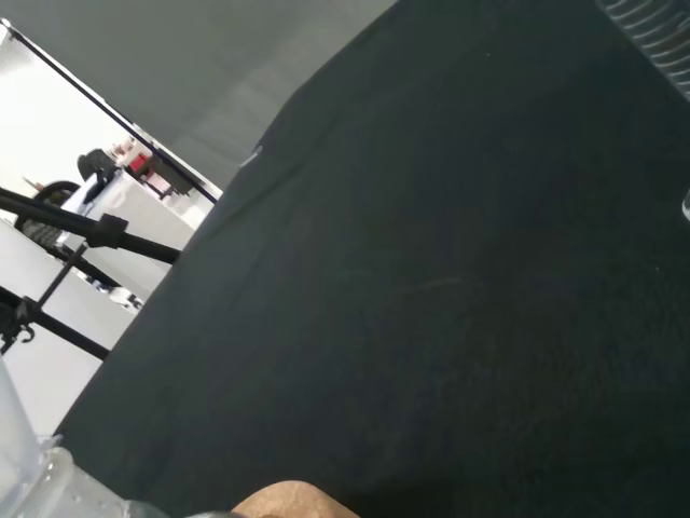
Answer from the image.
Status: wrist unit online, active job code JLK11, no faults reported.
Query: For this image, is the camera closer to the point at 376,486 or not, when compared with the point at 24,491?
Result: No.
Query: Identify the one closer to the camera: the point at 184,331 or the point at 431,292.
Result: The point at 431,292.
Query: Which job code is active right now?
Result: The active job code is JLK11.
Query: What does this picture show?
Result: A tilted view of a mostly bare dark surface, with a clear plastic piece and a tan rounded object at the bottom edge, and black poles and a cluttered white desk in the background.
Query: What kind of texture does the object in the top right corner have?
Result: Ridged, with parallel curved ribs
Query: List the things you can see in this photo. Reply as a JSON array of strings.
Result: ["dark surface", "grey backdrop", "black poles", "clear plastic object", "tan rounded object", "ribbed object", "cluttered white desk"]
